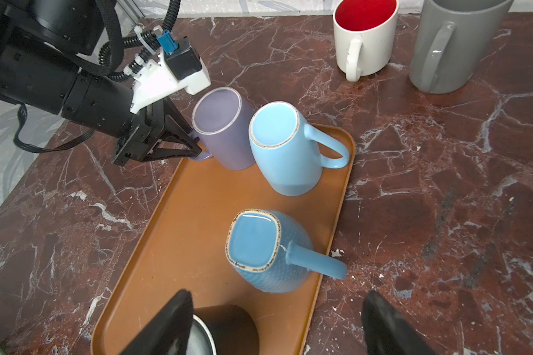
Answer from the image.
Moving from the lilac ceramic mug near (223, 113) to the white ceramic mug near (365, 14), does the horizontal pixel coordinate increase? yes
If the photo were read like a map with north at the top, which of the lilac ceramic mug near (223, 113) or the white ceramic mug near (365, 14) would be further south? the lilac ceramic mug
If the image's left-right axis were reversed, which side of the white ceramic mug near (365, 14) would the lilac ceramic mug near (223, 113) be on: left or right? right
